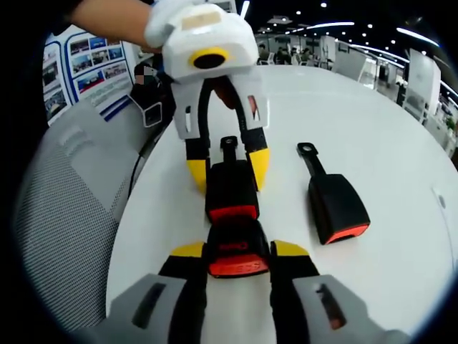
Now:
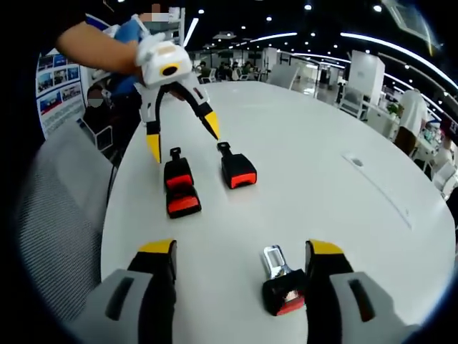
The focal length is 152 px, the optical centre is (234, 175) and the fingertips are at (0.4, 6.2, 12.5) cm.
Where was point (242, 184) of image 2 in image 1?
[343, 238]
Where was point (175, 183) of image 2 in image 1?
[225, 214]
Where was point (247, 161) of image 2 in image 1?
[354, 195]
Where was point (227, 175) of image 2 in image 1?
[323, 217]
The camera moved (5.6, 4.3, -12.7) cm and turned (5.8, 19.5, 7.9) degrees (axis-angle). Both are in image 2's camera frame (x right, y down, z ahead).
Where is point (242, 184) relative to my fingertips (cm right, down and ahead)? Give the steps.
Match in image 1: (343, 238)
Lens distortion: too large to triangulate
Depth ≈ 25.6 cm
Right of the camera = (x - centre x) · depth / focal length = (242 - 234) · 25.6 / 152 = 1.3 cm
Down from the camera = (y - centre y) · depth / focal length = (184 - 175) · 25.6 / 152 = 1.5 cm
Offset = (right, down, depth) - fingertips = (1.3, 1.5, 25.6) - (0.4, 6.2, 12.5) = (0.9, -4.7, 13.1) cm
Between the fingers? no
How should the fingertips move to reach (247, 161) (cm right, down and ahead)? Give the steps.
Match in image 1: (354, 195)
Lens distortion: too large to triangulate
Depth ≈ 27.0 cm
Right of the camera = (x - centre x) · depth / focal length = (247 - 234) · 27.0 / 152 = 2.3 cm
Down from the camera = (y - centre y) · depth / focal length = (161 - 175) · 27.0 / 152 = -2.5 cm
Offset = (right, down, depth) - fingertips = (2.3, -2.5, 27.0) - (0.4, 6.2, 12.5) = (1.9, -8.7, 14.5) cm
Between the fingers? no
